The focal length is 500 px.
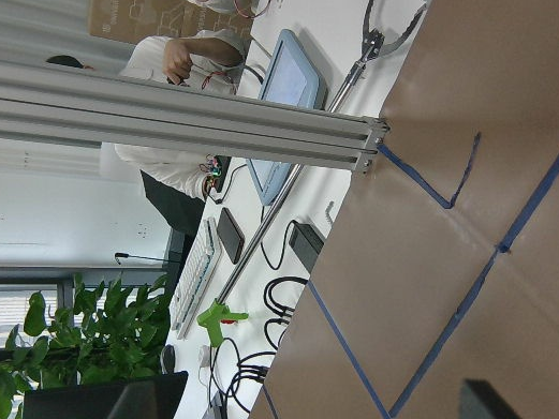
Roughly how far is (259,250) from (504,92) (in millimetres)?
702

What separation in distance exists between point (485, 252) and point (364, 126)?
0.204 m

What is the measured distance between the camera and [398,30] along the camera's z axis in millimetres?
723

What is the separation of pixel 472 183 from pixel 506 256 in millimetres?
80

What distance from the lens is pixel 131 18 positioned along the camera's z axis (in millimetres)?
2743

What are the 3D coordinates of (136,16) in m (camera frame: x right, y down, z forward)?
(-0.789, -1.067, 2.746)

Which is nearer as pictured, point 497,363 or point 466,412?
point 466,412

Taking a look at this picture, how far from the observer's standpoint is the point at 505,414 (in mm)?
123

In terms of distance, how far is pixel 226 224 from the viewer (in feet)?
4.105

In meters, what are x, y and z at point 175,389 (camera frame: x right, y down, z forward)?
(-0.221, 0.383, 1.051)

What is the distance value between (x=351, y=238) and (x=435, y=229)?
0.151 m

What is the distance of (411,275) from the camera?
1.830 ft

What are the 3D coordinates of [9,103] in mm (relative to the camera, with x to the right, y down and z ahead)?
(-238, -93, 433)

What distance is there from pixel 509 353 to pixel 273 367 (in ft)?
1.557

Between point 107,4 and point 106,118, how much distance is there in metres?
2.539

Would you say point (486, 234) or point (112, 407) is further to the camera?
point (112, 407)

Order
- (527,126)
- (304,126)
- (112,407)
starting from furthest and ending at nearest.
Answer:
(112,407) → (304,126) → (527,126)

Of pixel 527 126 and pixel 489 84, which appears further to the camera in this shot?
pixel 489 84

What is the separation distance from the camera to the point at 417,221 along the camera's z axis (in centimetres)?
55.4

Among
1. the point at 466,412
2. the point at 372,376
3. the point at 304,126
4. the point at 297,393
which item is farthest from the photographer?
the point at 297,393

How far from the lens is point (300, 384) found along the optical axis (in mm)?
757

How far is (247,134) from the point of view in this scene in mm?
536

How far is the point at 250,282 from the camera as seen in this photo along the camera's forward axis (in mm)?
1119
